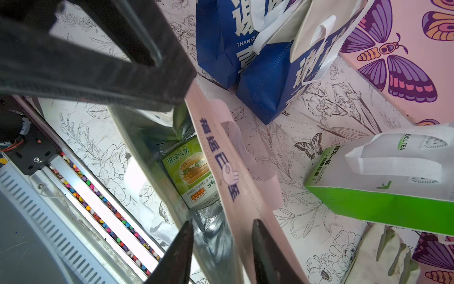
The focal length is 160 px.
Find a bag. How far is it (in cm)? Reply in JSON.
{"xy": [393, 187], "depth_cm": 22.3}
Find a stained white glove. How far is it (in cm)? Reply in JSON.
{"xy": [383, 263], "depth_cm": 37.2}
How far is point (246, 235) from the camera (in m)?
0.090
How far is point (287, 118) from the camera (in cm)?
44.1
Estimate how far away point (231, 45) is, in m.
0.311
